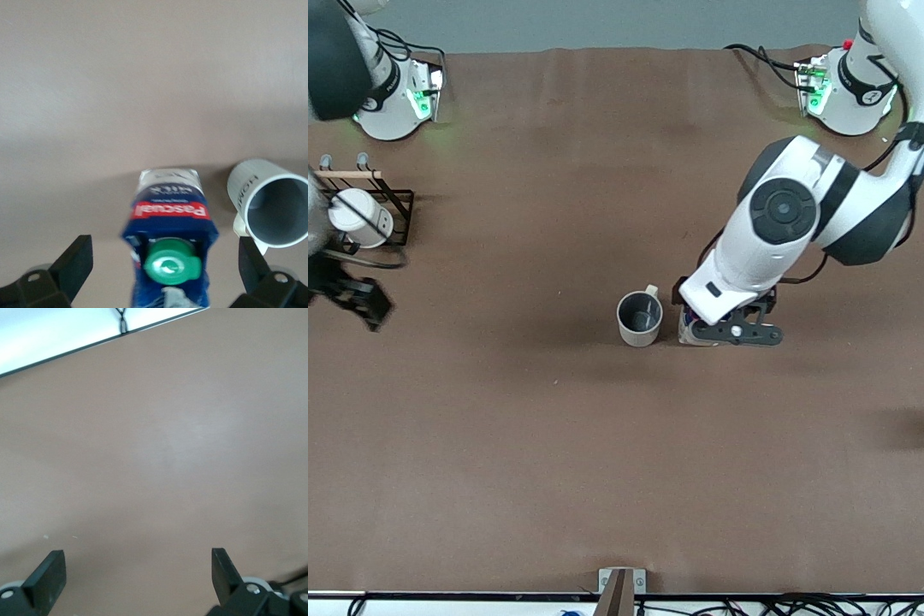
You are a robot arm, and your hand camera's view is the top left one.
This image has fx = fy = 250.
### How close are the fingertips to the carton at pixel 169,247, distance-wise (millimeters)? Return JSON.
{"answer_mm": 10}

